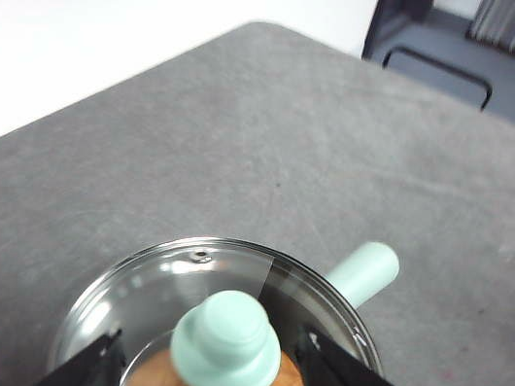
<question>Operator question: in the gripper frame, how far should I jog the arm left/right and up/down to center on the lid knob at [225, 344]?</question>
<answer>right 0.5 centimeters / down 3.4 centimeters</answer>
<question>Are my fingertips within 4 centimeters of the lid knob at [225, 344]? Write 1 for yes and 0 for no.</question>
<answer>0</answer>
